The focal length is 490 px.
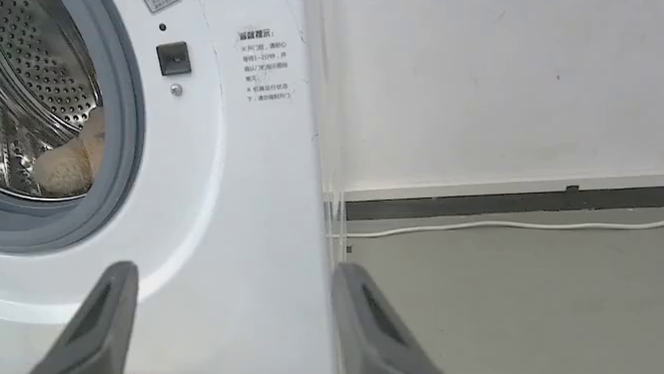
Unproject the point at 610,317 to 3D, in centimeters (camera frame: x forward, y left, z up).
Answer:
(75.7, -38.1, -18.4)

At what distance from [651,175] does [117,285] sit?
1.017 meters

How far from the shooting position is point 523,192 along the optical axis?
3.110 ft

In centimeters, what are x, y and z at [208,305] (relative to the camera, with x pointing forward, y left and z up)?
(43.2, 11.2, -10.7)

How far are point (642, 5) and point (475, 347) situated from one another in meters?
0.542

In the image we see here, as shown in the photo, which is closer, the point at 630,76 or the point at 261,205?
the point at 261,205

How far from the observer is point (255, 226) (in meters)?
0.388

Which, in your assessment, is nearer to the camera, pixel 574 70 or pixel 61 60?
pixel 61 60

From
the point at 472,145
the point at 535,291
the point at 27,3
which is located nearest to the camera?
the point at 27,3

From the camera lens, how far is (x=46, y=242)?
16.94 inches

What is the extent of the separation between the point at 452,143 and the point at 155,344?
2.105 ft

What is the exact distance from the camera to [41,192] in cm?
57.6

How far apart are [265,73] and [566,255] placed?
714 millimetres

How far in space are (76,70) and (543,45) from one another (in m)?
0.707

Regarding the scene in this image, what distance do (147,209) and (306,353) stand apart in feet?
0.660

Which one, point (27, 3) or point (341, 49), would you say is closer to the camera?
point (27, 3)

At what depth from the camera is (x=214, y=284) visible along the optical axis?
41.9cm

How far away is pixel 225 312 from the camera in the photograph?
43.4cm

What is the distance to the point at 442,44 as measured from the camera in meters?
0.850

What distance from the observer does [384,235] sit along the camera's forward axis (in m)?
0.964

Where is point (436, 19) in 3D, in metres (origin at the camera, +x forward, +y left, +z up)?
(0.832, -0.150, 0.252)

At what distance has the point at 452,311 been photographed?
78.2 cm

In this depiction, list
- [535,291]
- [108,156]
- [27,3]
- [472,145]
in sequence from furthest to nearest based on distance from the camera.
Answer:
[472,145]
[535,291]
[27,3]
[108,156]
